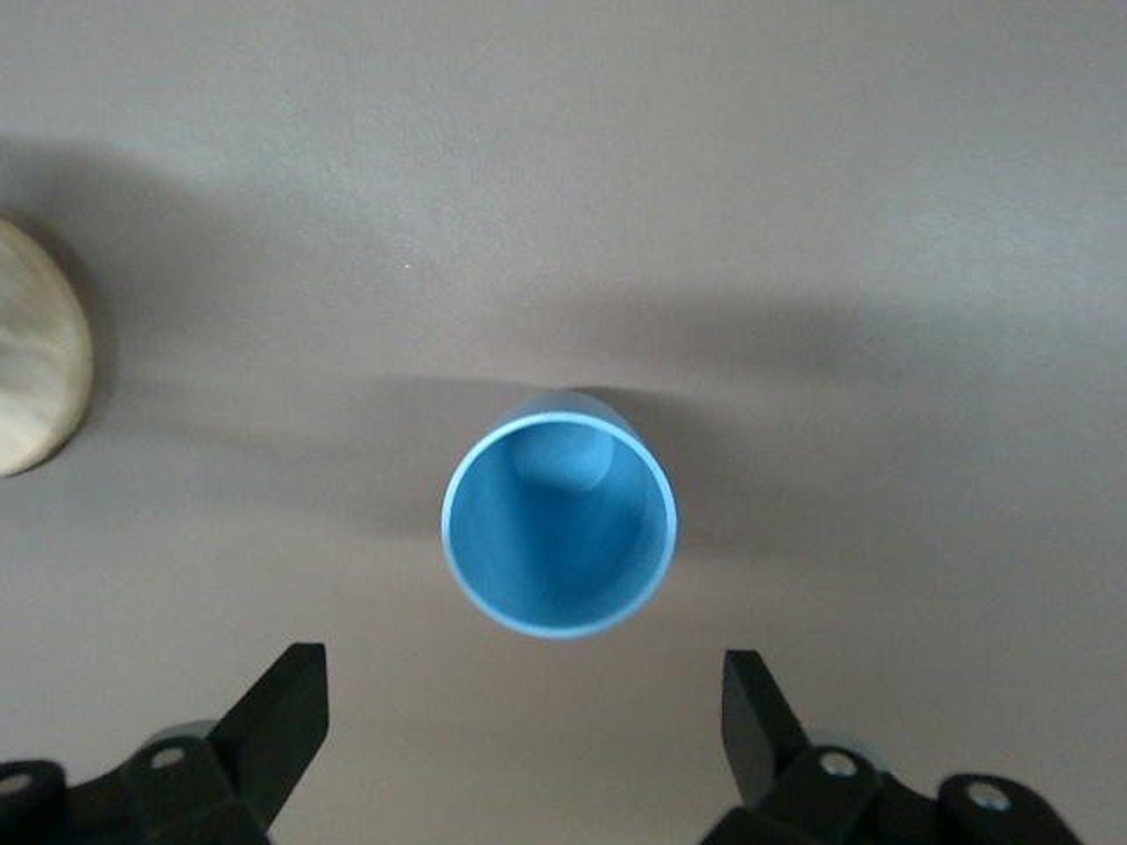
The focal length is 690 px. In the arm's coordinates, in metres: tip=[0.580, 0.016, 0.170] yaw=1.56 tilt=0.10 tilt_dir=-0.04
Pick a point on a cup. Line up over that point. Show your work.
Cup: pixel (557, 509)
Where the gripper would land: (548, 491)
Offset right in the picture: about 0.004 m
Offset up in the picture: about -0.007 m
Picture right, in the arm's axes = (cos(yaw), sin(yaw)) = (cos(1.56), sin(1.56)) = (0.011, 1.000)
Picture up, in the arm's axes = (-sin(yaw), cos(yaw)) = (-1.000, 0.011)
Move = offset right * picture right + offset up * picture up = 0.004 * (0.011, 1.000) + (-0.007) * (-1.000, 0.011) = (0.007, 0.004) m
Goal = tip + move = (0.580, 0.016) + (0.007, 0.004) = (0.587, 0.020) m
Length of the move = sqrt(0.007^2 + 0.004^2) = 0.008 m
Lined up before the move (within 0.02 m)? 0.008 < 0.02, so yes
